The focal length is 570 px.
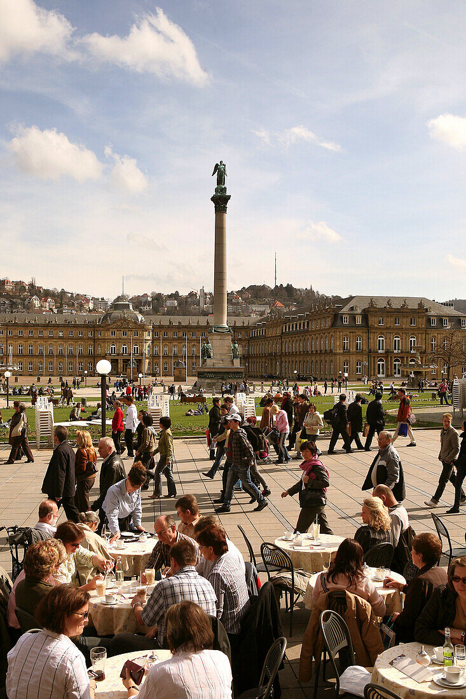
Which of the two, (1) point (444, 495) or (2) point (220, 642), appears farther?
(1) point (444, 495)

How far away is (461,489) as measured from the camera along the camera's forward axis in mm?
10859

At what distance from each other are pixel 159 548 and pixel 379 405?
1205 centimetres

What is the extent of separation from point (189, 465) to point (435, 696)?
1229 cm

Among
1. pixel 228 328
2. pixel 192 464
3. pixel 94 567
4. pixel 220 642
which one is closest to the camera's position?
pixel 220 642

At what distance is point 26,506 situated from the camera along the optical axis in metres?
11.1

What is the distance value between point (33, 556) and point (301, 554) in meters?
3.25

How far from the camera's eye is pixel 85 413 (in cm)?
3102

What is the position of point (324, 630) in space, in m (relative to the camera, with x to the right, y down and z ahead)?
(0.68, 2.10, 4.29)

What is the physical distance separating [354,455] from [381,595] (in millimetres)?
11660

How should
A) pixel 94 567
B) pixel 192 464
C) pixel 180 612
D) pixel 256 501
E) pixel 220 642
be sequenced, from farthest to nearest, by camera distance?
pixel 192 464, pixel 256 501, pixel 94 567, pixel 220 642, pixel 180 612

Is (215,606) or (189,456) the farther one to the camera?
(189,456)

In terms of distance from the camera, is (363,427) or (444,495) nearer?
(444,495)

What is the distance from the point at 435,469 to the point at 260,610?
11.0m

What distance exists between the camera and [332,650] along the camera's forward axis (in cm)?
433

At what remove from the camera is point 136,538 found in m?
7.08

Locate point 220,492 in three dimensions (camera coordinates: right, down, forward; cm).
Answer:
(-28, 310, 1247)

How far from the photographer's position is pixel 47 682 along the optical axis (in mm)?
3365

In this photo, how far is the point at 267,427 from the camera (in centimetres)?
1644

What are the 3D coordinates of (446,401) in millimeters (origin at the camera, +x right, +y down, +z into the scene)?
(14612, 3544, 39250)

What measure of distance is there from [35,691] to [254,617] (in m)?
1.76

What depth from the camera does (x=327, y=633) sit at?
4.34 m

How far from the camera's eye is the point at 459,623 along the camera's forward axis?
4398 mm
